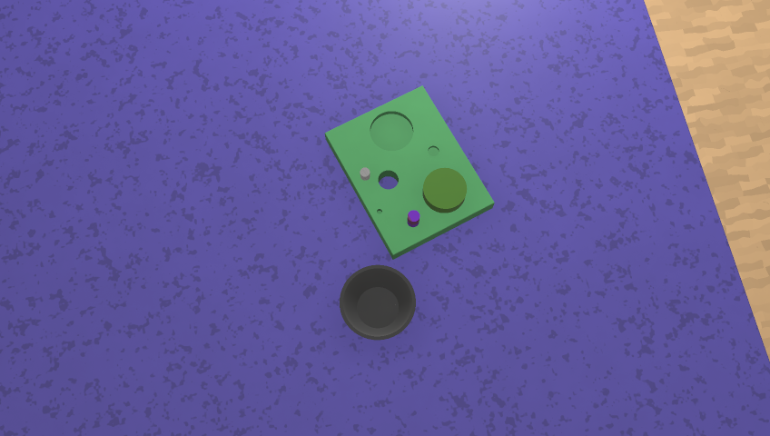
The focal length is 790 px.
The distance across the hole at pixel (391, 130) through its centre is 50 millimetres.
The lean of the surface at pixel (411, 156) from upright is 90 degrees.
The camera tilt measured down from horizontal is 72 degrees.
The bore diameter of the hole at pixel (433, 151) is 13 millimetres.
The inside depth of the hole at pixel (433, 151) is 4 millimetres.
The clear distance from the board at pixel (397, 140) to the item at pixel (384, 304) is 21 millimetres.
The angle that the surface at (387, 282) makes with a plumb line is 28 degrees.
